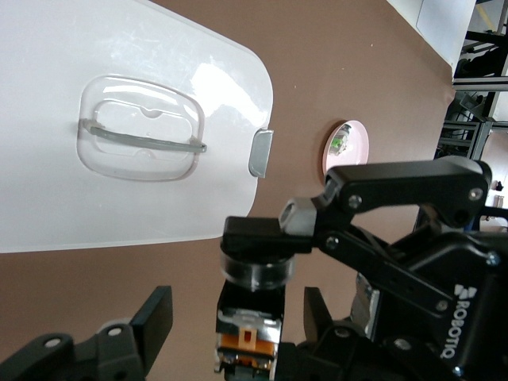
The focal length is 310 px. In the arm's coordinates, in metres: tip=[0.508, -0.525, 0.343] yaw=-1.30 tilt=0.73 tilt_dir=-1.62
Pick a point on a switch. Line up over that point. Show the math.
Switch: pixel (250, 330)
Spot straight below the gripper: (237, 310)
Error right in the picture ≈ -0.003 m
Error up in the picture ≈ -0.002 m
Picture right, in the arm's axes = (cos(yaw), sin(yaw)) = (cos(-1.30), sin(-1.30)) = (0.267, -0.964)
Picture up, in the arm's axes = (-sin(yaw), cos(yaw)) = (0.964, 0.267)
Move = error right × picture right + error up × picture up = -0.003 × (0.267, -0.964) + (-0.002) × (0.964, 0.267) = (-0.003, 0.002) m
Target = tip + move = (0.508, -0.525) + (-0.003, 0.002) = (0.505, -0.523) m
Distance to move = √((-0.003)² + 0.002²) = 0.004 m
Already lined up (within 0.02 m)? 0.004 < 0.02, so yes
